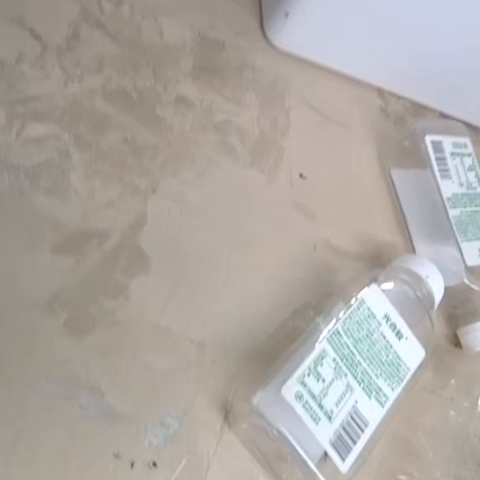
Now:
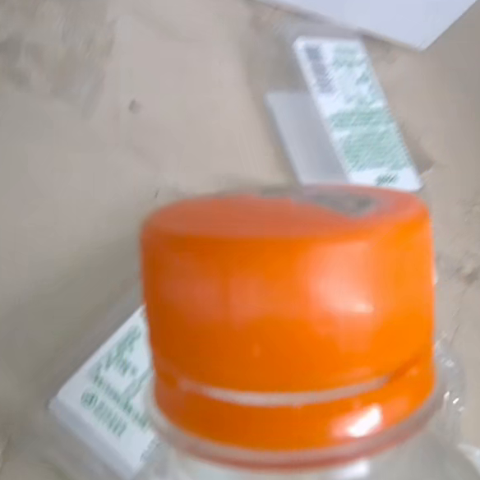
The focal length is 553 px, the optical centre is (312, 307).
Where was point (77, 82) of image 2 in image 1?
[267, 156]
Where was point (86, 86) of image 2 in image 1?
[272, 159]
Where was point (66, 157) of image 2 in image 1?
[260, 213]
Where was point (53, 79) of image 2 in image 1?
[251, 153]
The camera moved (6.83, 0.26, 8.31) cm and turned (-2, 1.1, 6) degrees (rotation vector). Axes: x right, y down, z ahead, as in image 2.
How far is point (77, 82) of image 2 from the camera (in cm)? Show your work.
Same point in image 1: (267, 156)
Lens distortion: small, but non-square pixels can throw off triangulation
Estimated depth: about 27.0 cm
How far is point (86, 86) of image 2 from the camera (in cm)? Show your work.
Same point in image 1: (272, 159)
Lens distortion: small, but non-square pixels can throw off triangulation
Estimated depth: about 27.2 cm
